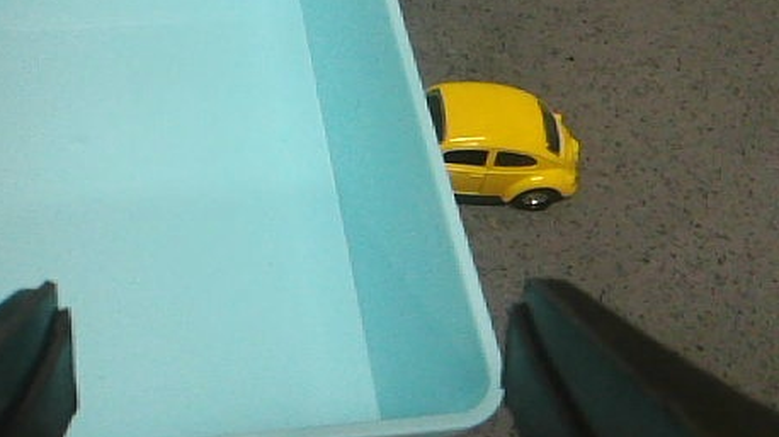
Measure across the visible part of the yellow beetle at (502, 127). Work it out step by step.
Physical size ≈ 4.8 cm
Edges: (499, 199), (505, 86)
Size in the image = √((505 - 499)² + (199 - 86)²) = 113 px
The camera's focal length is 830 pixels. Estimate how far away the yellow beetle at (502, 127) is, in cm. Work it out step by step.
Distance = focal length × physical size / size in the image = 830 × 4.8 / 113 = 35.3 cm
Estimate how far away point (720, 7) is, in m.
0.444
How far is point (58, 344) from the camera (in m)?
0.109
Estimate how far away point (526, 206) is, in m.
0.358
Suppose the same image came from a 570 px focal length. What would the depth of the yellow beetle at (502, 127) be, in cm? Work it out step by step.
Distance = focal length × physical size / size in the image = 570 × 4.8 / 113 = 24.2 cm
